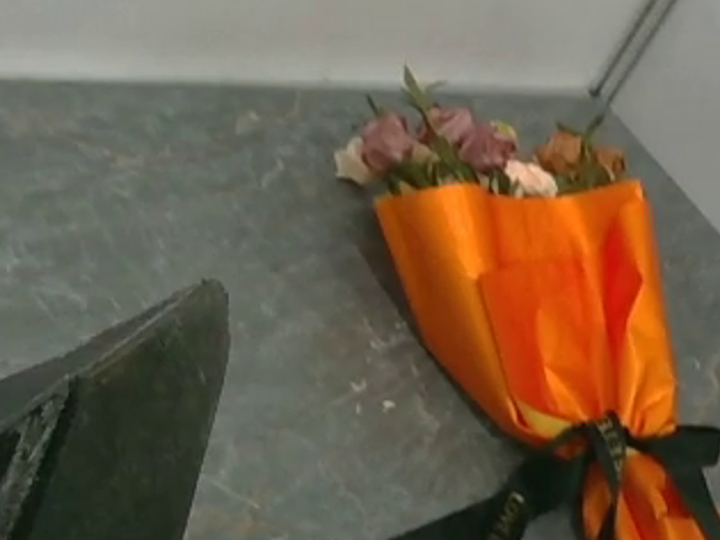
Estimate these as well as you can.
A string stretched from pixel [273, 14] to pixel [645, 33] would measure 49 centimetres.
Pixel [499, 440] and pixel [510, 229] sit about 15 centimetres from each other.
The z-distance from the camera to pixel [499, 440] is 64 centimetres.
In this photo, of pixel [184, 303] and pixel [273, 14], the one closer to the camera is pixel [184, 303].
